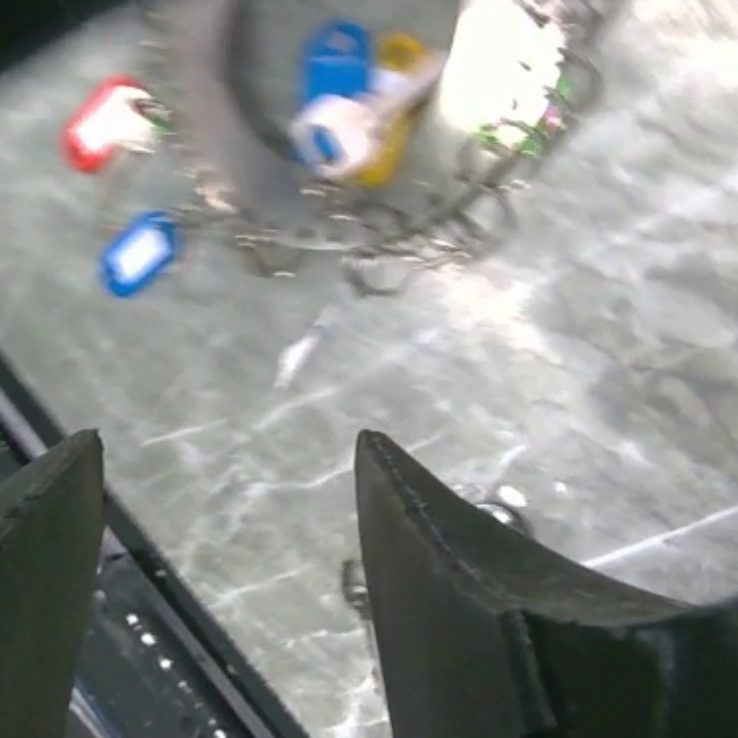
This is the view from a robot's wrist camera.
Q1. Should I advise someone starting from the yellow tag seen at 400,50 to search to the right in the image for the red-headed key seen at 105,127?
A1. no

Q2. After rotating the image 180 degrees, does the yellow tag seen at 400,50 appear to the left of the red-headed key seen at 105,127?
A2. yes

